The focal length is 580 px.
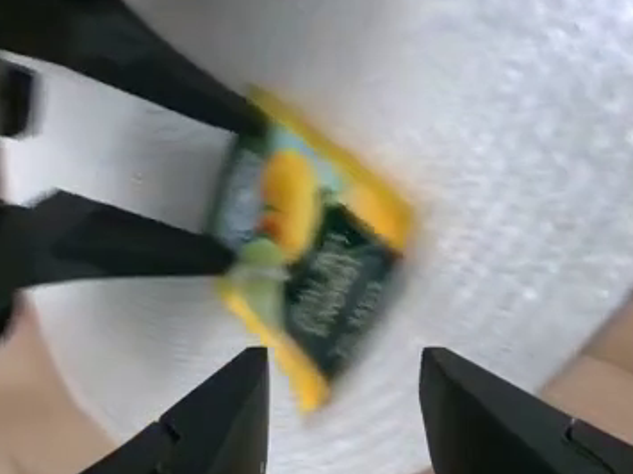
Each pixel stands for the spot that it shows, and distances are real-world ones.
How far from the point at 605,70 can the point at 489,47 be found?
0.085 ft

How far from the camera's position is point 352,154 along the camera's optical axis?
0.153 meters

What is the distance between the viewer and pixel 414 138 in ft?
0.466

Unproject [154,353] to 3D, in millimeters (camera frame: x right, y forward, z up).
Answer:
(-65, 228, -47)

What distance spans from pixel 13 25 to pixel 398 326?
0.129 metres

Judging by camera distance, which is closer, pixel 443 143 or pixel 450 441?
pixel 450 441

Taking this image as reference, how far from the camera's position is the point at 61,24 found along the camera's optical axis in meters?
0.158

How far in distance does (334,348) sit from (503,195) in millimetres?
60

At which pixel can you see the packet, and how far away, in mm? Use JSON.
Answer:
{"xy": [316, 262], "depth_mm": 158}

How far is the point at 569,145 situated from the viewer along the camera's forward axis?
0.116 metres

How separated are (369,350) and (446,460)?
6.0 cm

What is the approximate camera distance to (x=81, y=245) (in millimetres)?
180

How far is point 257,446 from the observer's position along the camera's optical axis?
0.288 feet

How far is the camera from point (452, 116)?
0.443 feet

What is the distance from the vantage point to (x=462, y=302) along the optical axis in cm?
13.1

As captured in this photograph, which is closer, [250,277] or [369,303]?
[369,303]

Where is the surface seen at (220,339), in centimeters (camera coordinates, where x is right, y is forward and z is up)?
(-3.3, 19.5, -3.5)

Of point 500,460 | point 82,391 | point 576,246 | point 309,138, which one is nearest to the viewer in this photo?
point 500,460
